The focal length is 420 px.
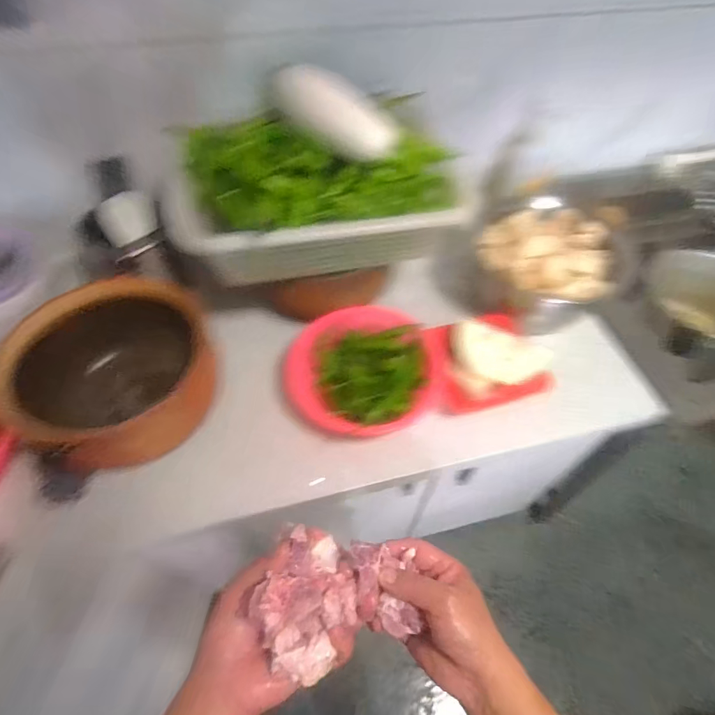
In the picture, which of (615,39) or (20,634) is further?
(615,39)

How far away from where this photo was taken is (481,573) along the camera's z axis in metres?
1.347

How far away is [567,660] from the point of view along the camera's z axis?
125.1 centimetres

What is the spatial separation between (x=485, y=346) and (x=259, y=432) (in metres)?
0.405

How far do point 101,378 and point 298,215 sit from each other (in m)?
0.442

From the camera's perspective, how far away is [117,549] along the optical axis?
0.626m

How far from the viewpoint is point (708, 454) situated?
1.713 m

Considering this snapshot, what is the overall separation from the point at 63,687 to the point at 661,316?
1.292 metres

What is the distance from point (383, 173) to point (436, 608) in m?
0.555

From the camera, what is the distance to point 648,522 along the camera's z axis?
5.020ft

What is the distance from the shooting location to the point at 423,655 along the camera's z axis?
1.172ft

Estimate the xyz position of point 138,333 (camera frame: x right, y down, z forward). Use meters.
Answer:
(-0.402, -0.043, 0.786)

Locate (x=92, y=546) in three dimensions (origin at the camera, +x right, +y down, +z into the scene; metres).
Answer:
(-0.390, 0.279, 0.620)

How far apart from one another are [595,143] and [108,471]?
4.307ft

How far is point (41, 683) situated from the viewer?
54.1 centimetres

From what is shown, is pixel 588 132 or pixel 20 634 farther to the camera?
pixel 588 132

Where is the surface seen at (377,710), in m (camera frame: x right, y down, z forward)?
(0.053, 0.968, 1.127)

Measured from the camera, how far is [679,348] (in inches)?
37.35

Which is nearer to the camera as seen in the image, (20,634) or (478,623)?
(478,623)

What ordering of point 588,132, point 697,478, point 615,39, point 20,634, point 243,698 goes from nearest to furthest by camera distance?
point 243,698 < point 20,634 < point 615,39 < point 588,132 < point 697,478

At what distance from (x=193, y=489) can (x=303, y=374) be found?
252 mm

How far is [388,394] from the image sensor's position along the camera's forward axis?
0.660 meters

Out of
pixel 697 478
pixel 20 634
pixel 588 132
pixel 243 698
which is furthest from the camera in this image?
pixel 697 478
